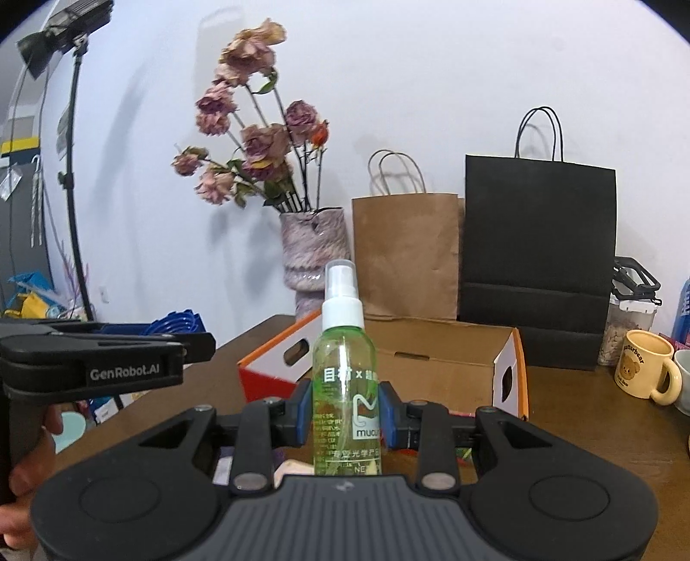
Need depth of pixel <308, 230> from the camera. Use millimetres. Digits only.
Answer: 556
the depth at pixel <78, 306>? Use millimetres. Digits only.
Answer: 1352
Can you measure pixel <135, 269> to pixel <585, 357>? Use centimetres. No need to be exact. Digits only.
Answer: 141
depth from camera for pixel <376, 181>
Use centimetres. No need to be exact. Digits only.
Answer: 60
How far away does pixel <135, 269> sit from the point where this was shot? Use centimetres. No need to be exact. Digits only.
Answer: 106
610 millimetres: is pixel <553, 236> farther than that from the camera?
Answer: No
